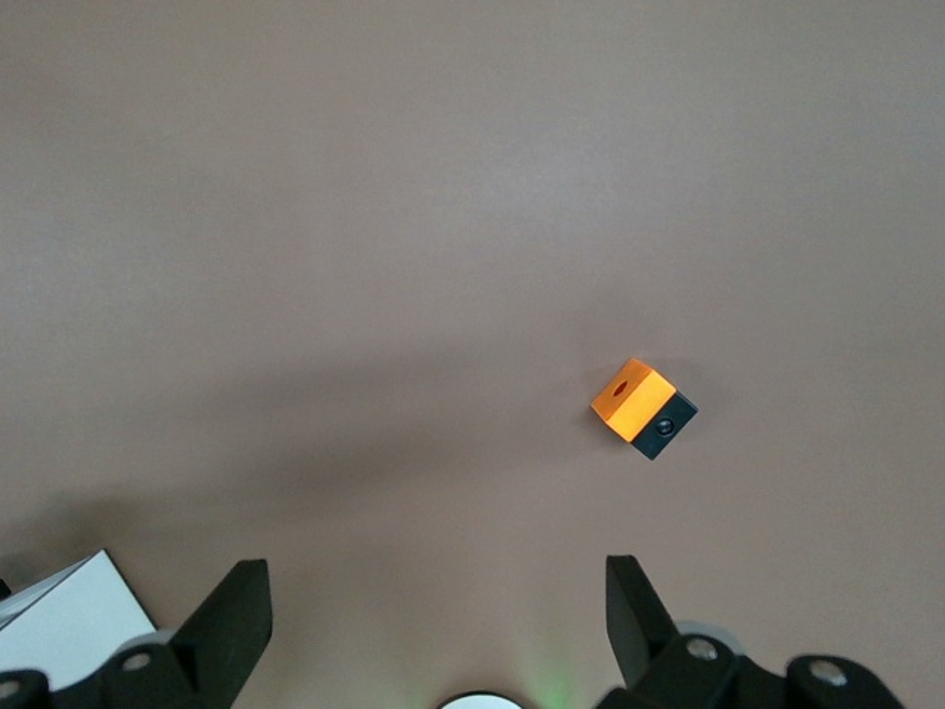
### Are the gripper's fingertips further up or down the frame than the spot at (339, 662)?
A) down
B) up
B

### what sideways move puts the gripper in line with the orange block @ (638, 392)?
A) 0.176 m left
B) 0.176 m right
B

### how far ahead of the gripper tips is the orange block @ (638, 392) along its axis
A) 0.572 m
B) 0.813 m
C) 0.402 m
C

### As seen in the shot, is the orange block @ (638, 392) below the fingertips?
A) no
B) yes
A

